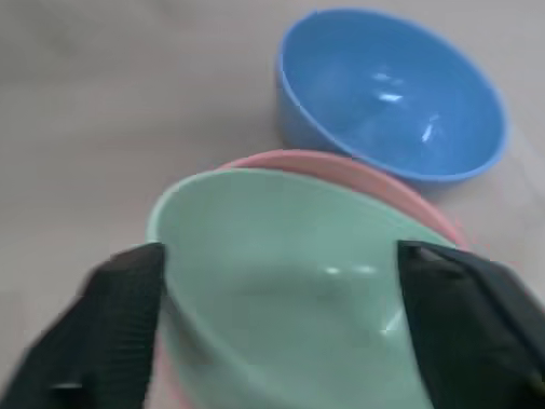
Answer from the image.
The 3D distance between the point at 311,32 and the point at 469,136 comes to 11 cm.
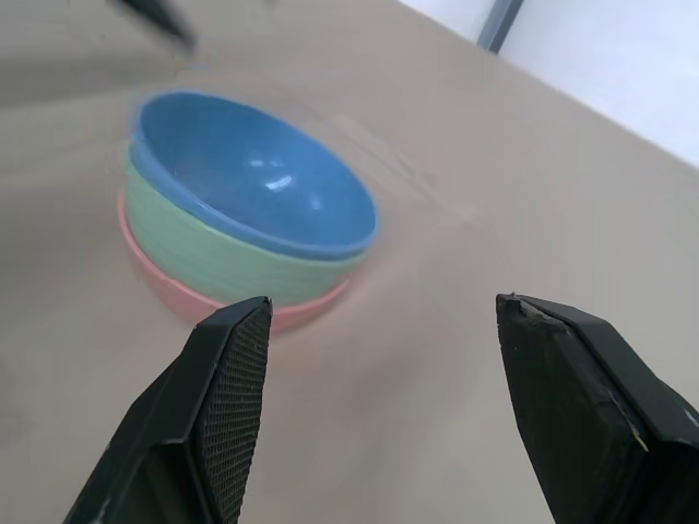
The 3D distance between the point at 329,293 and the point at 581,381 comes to 19 cm.
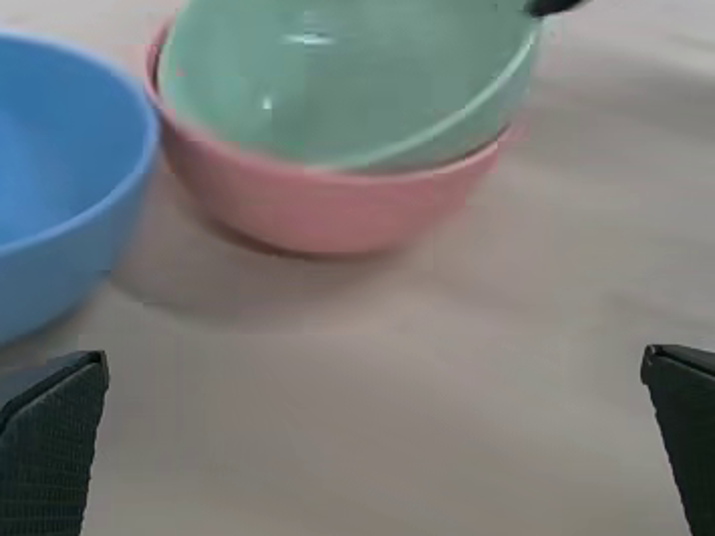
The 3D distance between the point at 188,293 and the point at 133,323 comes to 2 cm.
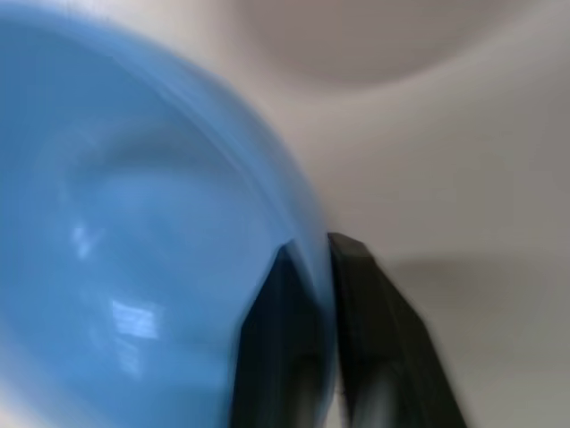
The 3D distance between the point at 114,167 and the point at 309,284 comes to 9 cm.
